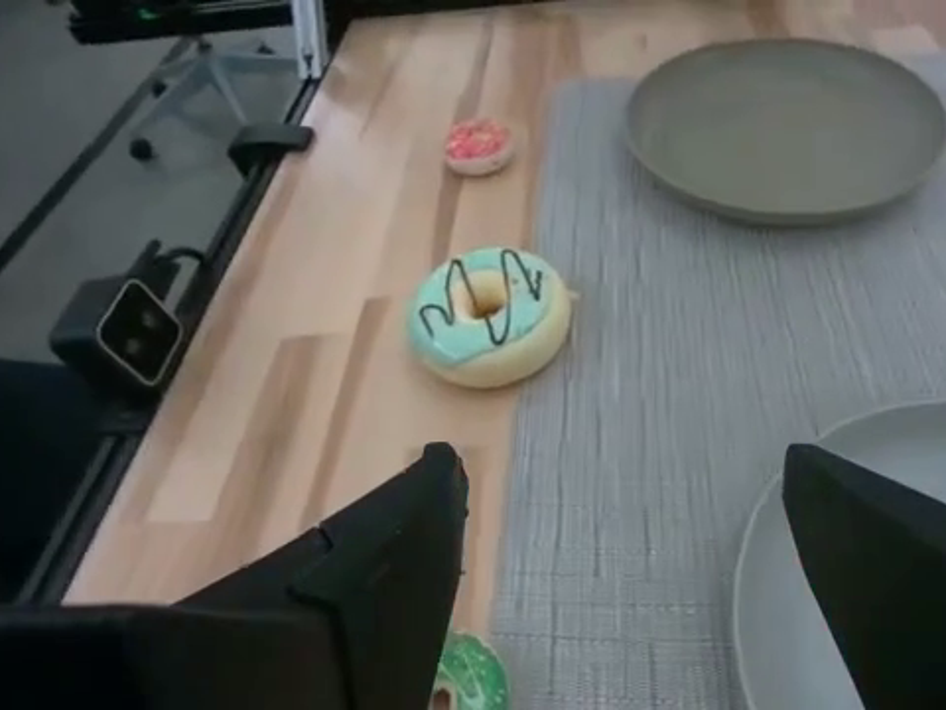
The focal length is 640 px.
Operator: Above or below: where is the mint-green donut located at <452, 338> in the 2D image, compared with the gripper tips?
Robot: Above
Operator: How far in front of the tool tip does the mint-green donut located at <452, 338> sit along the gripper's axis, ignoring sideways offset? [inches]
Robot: Approx. 7.7 in
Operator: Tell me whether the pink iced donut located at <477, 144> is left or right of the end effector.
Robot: Left
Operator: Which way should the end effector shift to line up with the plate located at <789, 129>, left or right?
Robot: Right
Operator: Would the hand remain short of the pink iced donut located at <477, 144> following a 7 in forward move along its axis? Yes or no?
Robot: Yes
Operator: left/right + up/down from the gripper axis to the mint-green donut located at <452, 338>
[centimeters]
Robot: Left: 6.5 cm, down: 4.2 cm
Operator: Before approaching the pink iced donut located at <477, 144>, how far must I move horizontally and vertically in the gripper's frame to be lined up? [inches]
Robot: Left: 2.8 in, up: 1.6 in
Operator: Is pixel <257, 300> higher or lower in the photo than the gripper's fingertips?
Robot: Higher
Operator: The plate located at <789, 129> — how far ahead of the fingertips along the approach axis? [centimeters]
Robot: Approx. 35.3 cm
